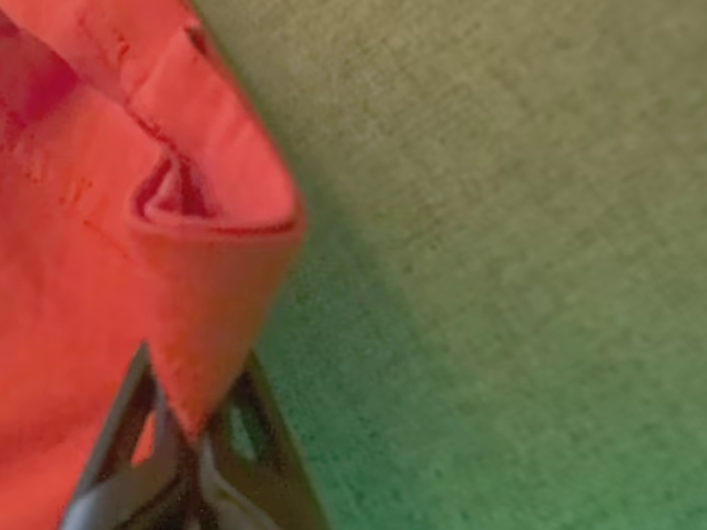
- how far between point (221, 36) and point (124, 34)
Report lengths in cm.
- ~1.6 centimeters
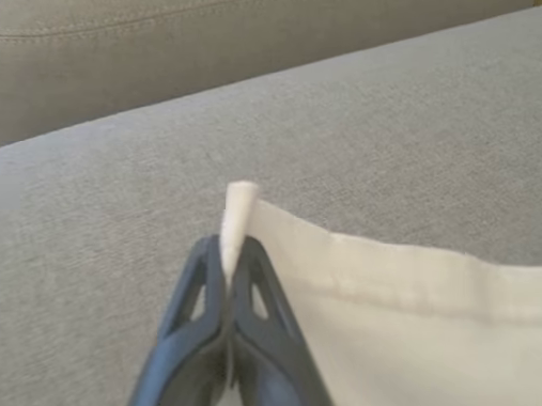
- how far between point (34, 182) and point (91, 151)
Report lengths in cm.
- ~3.3 centimeters
